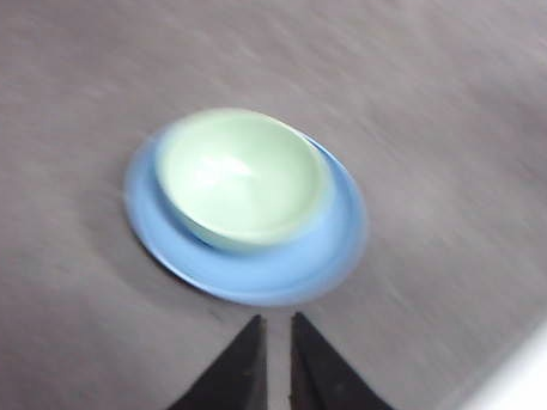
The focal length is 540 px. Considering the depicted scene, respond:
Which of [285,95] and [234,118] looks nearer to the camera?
[234,118]

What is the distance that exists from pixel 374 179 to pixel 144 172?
22.2cm

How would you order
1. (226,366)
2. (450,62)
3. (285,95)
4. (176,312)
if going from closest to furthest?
(226,366), (176,312), (285,95), (450,62)

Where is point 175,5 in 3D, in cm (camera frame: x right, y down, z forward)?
(-12.0, -24.5, 66.7)

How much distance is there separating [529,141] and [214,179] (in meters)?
0.372

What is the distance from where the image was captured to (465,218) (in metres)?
0.529

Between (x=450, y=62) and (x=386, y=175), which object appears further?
(x=450, y=62)

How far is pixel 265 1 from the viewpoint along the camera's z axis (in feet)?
2.322

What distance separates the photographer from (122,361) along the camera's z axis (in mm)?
385

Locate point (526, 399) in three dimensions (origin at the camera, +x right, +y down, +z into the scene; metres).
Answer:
(0.195, 0.151, 0.421)

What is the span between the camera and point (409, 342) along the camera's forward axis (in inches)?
17.08

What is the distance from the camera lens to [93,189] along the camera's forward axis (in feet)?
1.555

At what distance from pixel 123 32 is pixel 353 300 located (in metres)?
0.399

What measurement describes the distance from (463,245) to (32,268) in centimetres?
37.1

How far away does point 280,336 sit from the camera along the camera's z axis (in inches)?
16.46

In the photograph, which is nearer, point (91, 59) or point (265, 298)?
point (265, 298)

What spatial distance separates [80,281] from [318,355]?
1.163ft

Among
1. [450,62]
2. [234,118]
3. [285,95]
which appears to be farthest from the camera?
[450,62]

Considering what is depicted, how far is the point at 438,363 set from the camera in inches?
16.79

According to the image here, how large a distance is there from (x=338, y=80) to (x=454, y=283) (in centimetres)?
27.7

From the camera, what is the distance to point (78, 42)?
0.594m

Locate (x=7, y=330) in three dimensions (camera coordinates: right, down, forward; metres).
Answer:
(-0.186, 0.088, 0.385)

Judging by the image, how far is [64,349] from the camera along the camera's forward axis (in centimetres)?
38.3
